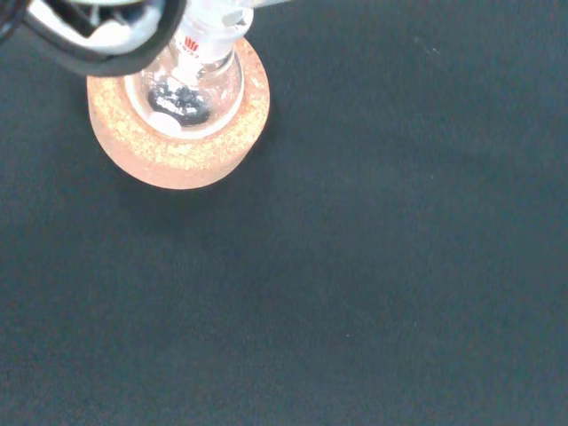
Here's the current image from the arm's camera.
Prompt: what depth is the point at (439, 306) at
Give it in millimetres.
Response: Estimated at 284 mm.

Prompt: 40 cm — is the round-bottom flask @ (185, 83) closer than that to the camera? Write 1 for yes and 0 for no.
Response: 1

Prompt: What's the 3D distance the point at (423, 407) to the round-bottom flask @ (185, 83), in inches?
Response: About 7.5 in, straight-line.

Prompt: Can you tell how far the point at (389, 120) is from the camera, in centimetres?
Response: Somewhere near 30.2 cm.

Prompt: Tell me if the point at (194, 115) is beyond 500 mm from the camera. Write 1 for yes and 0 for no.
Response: 0

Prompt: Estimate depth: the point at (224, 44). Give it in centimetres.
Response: It's about 20.1 cm away.

